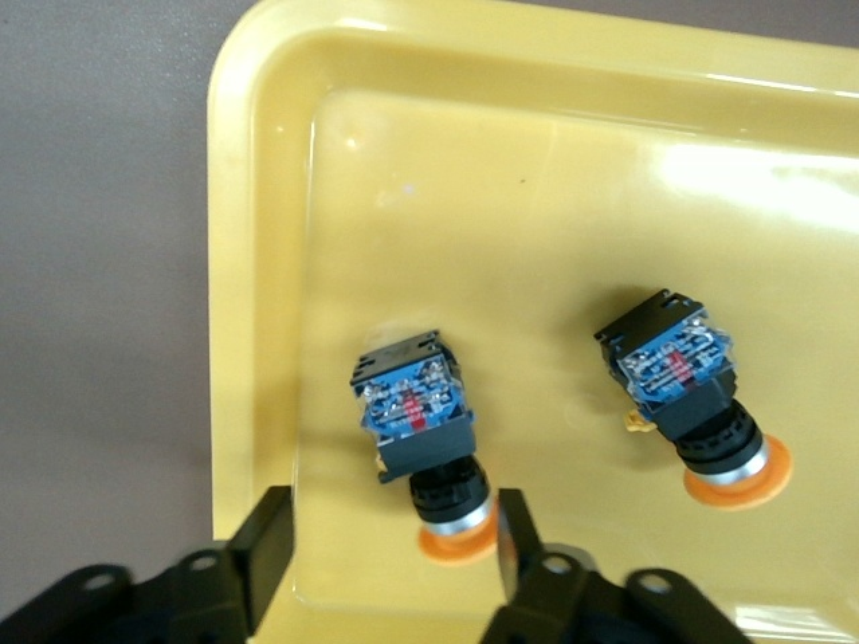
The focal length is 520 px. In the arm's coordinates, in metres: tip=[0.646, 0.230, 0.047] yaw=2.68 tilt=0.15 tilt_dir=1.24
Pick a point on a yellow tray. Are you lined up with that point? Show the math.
Yellow tray: pixel (537, 176)
Spot straight below the gripper: (400, 478)
Offset right in the picture ≈ 0.049 m
Offset up in the picture ≈ 0.103 m
Picture right, in the arm's axes = (cos(yaw), sin(yaw)) = (cos(2.68), sin(2.68)) = (-0.895, 0.445)
Picture up, in the arm's axes = (-sin(yaw), cos(yaw)) = (-0.445, -0.895)
Move = offset right · picture right + offset up · picture up = 0.049 · (-0.895, 0.445) + 0.103 · (-0.445, -0.895) = (-0.090, -0.070) m
Goal = tip + move = (0.646, 0.230) + (-0.090, -0.070) = (0.556, 0.160) m
Distance to move = √((-0.090)² + (-0.070)²) = 0.114 m
Lined up (within 0.02 m)? 0.114 ≥ 0.02, so no
